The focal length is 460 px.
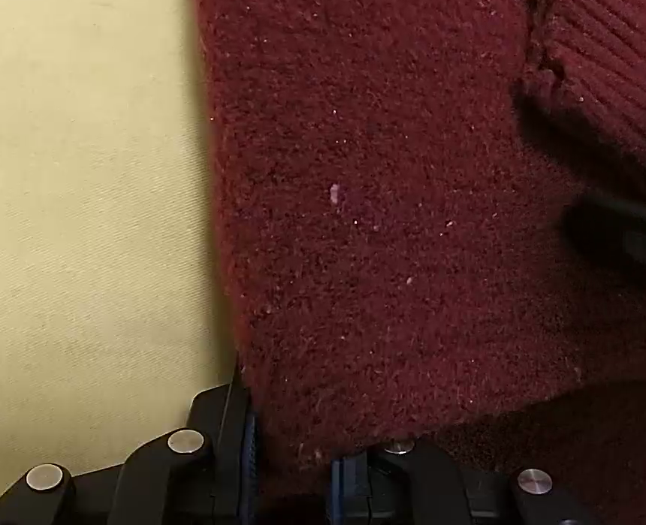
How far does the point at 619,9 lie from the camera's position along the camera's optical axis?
0.11 m

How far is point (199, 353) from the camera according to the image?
0.10 metres

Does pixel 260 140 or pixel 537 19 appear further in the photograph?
pixel 537 19

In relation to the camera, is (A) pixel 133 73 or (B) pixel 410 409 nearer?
(B) pixel 410 409

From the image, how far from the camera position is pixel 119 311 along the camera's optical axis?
95mm

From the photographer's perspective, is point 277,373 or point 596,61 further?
point 596,61

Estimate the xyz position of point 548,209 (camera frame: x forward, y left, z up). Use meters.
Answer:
(0.101, -0.054, 0.012)

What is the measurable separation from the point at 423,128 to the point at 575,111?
43 mm

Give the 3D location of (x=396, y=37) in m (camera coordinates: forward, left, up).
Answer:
(0.093, -0.017, 0.049)

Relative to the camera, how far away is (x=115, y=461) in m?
0.09

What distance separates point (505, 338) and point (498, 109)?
0.173ft

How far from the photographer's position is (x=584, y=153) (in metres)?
0.10

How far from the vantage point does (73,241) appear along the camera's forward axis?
0.09 meters

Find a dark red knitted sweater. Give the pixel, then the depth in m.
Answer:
(381, 147), 0.088 m

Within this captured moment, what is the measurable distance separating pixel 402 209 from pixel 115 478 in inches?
2.77

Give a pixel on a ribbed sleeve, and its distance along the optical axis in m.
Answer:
[629,57], 0.109 m

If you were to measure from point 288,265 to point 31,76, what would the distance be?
86 mm

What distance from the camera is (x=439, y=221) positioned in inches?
3.55

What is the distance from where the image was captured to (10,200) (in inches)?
3.57
